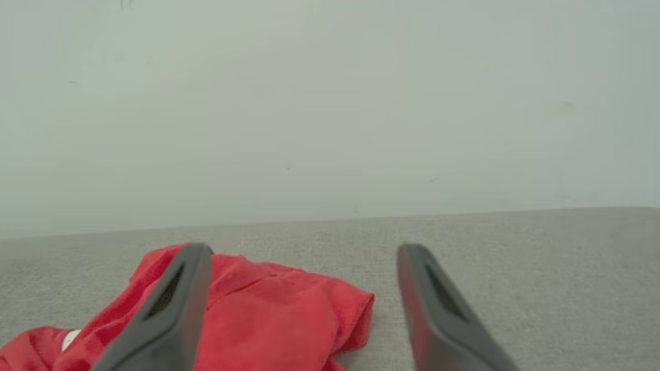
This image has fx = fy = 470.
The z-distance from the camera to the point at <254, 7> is 596 mm.
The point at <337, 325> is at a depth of 278 mm.
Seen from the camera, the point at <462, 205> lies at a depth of 669 mm.
